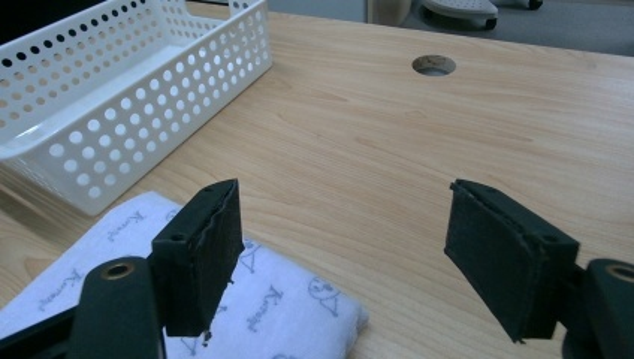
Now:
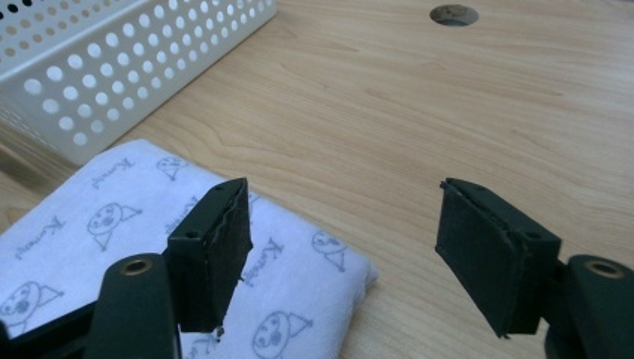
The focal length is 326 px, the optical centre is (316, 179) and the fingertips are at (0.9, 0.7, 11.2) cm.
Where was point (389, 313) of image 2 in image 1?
[380, 352]
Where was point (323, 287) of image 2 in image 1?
[319, 332]
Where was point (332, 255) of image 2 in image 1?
[327, 300]
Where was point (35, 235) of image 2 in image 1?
[56, 287]
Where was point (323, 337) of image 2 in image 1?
out of view
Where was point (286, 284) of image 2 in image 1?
[286, 329]
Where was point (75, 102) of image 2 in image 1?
[92, 160]
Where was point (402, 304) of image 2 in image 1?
[392, 343]
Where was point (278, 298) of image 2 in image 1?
[279, 342]
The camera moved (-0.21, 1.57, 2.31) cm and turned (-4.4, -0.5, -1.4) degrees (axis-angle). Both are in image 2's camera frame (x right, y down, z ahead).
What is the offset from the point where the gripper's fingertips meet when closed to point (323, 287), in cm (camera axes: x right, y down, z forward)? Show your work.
In image 1: (319, 332)
Lens distortion: small
Without the rotation = (319, 332) rotated by (4.4, 0.5, 1.4) degrees = (318, 303)
Parallax in y = 303 − 287 = 16 px
Pixels from centre = 303 − 179 = 124 px
Depth = (focal length × move down − pixels from centre × move ahead) ÷ parallax = (326 × 1.57 − 124 × 2.31) ÷ 16 = (511.82 − 286.44) ÷ 16 = 225.38 ÷ 16 = 14.1 cm
Right of the camera = (x − centre x) × depth ÷ focal length = (323 − 316) × 14.1 ÷ 326 = 0.3 cm
Down from the camera = (y − centre y) × depth ÷ focal length = (287 − 179) × 14.1 ÷ 326 = 4.7 cm
From the fingertips = (right, down, depth) − fingertips = (0.3, 4.7, 14.1) − (0.9, 0.7, 11.2) = (-0.6, 4.0, 2.9) cm
Would the fingertips close on that exact spot? no
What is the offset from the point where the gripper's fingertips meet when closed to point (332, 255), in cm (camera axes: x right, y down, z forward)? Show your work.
In image 1: (327, 300)
Lens distortion: small
Without the rotation = (327, 300) rotated by (4.4, 0.5, 1.4) degrees = (327, 273)
Parallax in y = 273 − 255 = 18 px
Pixels from centre = 273 − 179 = 94 px
Depth = (focal length × move down − pixels from centre × move ahead) ÷ parallax = (326 × 1.57 − 94 × 2.31) ÷ 18 = (511.82 − 217.14) ÷ 18 = 294.68 ÷ 18 = 16.4 cm
Right of the camera = (x − centre x) × depth ÷ focal length = (332 − 316) × 16.4 ÷ 326 = 0.8 cm
Down from the camera = (y − centre y) × depth ÷ focal length = (255 − 179) × 16.4 ÷ 326 = 3.8 cm
From the fingertips = (right, down, depth) − fingertips = (0.8, 3.8, 16.4) − (0.9, 0.7, 11.2) = (-0.1, 3.1, 5.2) cm
Would the fingertips close on that exact spot? no
